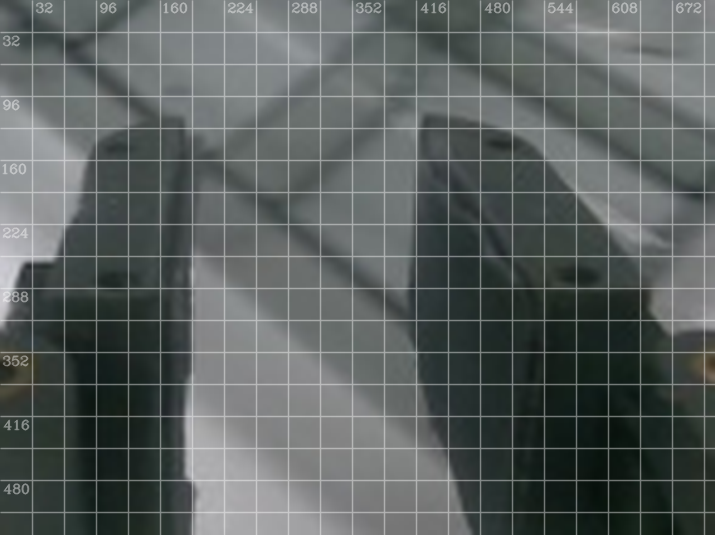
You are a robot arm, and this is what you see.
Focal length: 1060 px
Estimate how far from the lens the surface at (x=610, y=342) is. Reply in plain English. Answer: It's roughly 7.6 cm from the lens.
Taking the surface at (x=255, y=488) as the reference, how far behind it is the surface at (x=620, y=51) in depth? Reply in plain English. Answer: 4.2 cm farther.
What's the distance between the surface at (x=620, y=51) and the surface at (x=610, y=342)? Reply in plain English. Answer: Close to 13.6 cm.
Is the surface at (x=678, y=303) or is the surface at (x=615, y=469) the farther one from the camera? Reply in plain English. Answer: The farther one is the surface at (x=678, y=303).
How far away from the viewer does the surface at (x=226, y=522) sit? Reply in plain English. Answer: The surface at (x=226, y=522) sits about 15.7 cm away.
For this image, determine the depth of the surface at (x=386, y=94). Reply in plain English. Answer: It's roughly 19.7 cm from the lens.
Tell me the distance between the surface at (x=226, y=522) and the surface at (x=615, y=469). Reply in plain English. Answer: My estimate is 9.0 cm.
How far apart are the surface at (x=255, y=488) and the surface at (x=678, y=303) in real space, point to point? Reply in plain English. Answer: My estimate is 7.2 cm.
